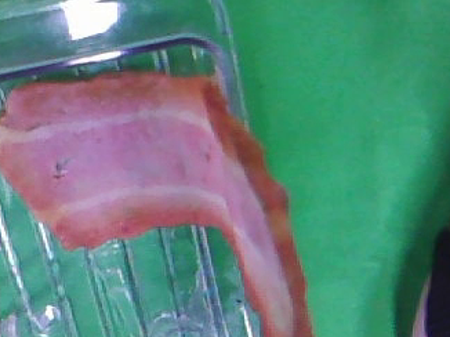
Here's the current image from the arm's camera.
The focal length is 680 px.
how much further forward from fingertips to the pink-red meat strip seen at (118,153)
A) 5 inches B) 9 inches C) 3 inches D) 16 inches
C
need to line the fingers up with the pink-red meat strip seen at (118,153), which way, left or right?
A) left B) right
A
